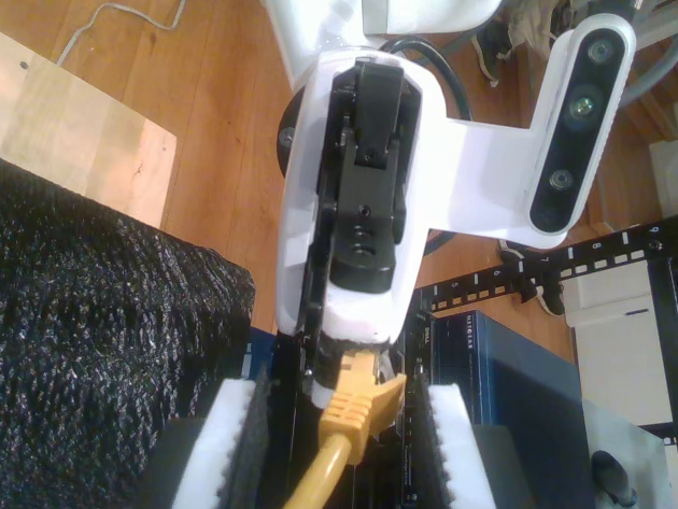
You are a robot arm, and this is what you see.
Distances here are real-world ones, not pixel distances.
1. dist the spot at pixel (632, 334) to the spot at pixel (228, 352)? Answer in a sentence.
The distance separating the spot at pixel (632, 334) and the spot at pixel (228, 352) is roughly 337.6 cm.
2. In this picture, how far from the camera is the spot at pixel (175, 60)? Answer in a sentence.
The distance between the lens and the spot at pixel (175, 60) is 194.1 cm.
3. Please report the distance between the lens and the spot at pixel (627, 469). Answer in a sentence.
Seen from the camera, the spot at pixel (627, 469) lies at a depth of 95.3 cm.
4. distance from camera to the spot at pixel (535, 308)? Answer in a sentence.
In camera coordinates, the spot at pixel (535, 308) has a depth of 357.8 cm.
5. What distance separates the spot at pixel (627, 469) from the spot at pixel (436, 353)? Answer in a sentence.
The Euclidean distance from the spot at pixel (627, 469) to the spot at pixel (436, 353) measures 53.0 cm.
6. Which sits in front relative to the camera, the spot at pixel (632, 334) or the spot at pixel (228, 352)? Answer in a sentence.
Of the two, the spot at pixel (632, 334) and the spot at pixel (228, 352), the one nearest the camera is the spot at pixel (228, 352).
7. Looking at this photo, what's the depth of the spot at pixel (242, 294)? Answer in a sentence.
The spot at pixel (242, 294) appears at a camera distance of 68.1 cm.
